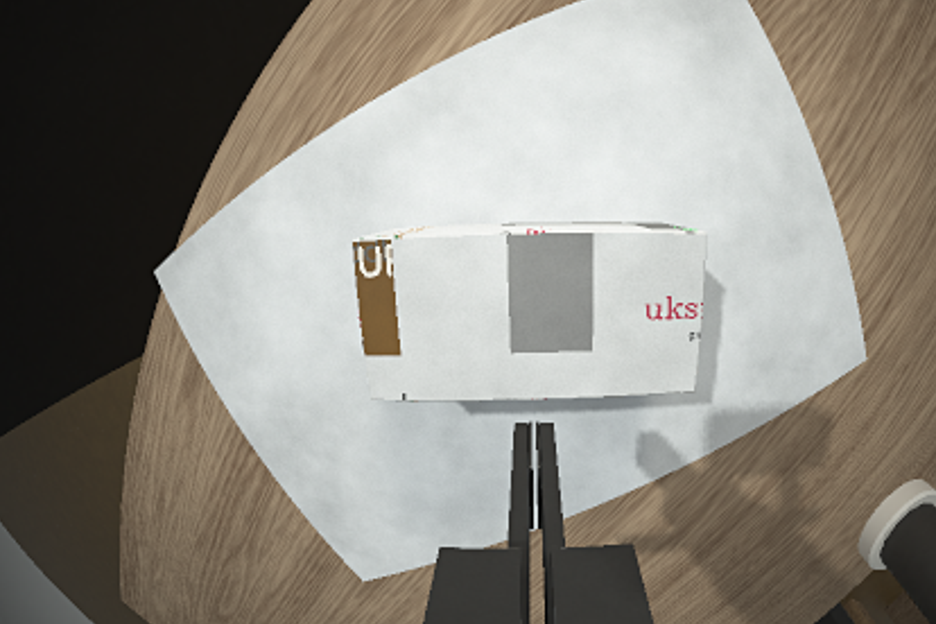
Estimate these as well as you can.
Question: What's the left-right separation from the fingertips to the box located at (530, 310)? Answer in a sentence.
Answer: It's 0.1 centimeters to the left.

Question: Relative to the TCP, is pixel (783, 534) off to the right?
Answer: yes

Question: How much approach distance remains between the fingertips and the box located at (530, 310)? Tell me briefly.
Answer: 4.9 centimeters more.

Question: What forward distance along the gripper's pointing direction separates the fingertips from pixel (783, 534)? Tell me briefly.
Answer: 10.8 centimeters along the approach axis.

